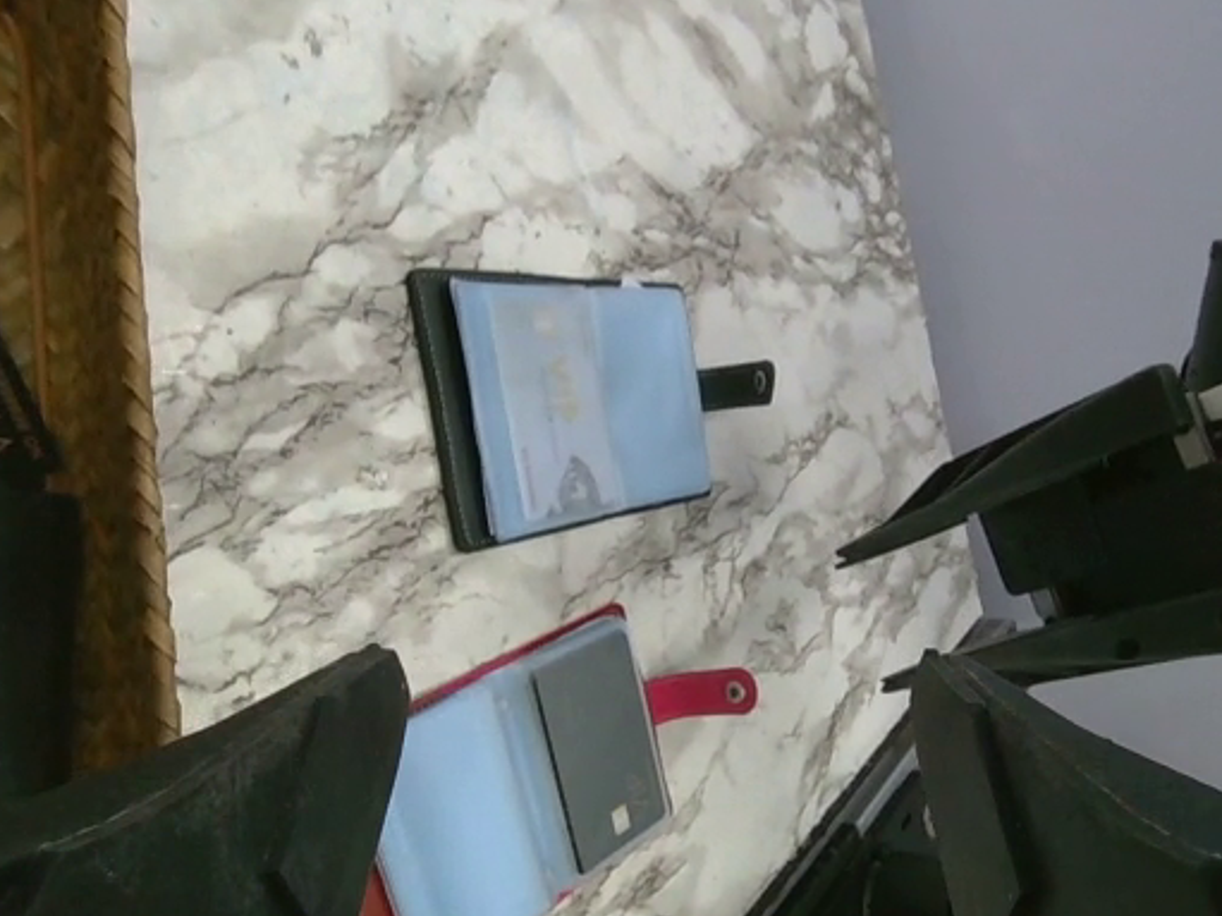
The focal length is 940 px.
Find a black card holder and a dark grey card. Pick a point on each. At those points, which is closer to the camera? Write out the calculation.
Black card holder: pixel (730, 388), depth ~ 46.7 cm
Dark grey card: pixel (599, 725), depth ~ 38.5 cm
Comparison: 38.5 < 46.7
Closer: dark grey card
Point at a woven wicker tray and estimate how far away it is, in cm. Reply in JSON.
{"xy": [29, 115], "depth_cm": 23.5}
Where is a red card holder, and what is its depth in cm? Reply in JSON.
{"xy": [721, 689], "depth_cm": 42.0}
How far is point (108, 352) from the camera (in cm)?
21.3
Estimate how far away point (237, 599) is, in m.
0.28
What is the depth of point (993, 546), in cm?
37.8
